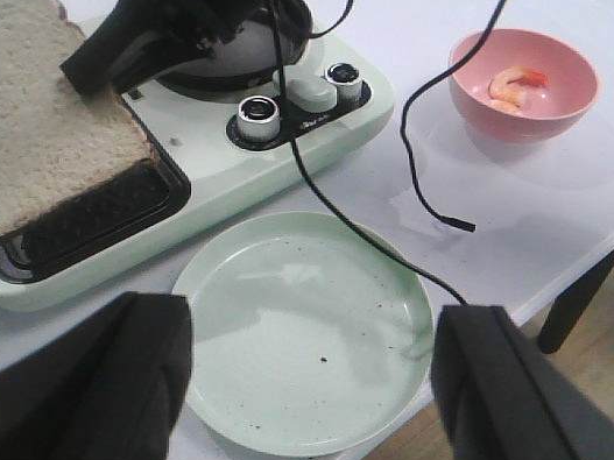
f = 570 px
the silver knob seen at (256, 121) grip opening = 0.032 meters
